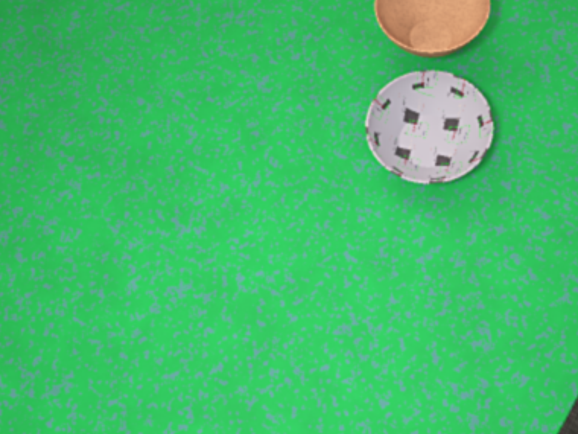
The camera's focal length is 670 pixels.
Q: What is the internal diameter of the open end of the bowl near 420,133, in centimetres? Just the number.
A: 15
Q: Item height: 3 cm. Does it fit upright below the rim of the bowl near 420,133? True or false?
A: True.
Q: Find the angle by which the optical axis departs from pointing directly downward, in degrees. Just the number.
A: 23
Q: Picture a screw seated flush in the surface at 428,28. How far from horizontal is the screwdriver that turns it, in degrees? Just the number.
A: 88
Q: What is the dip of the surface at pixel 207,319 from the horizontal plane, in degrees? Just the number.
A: 0
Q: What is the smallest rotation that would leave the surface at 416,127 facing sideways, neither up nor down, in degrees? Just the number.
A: 88
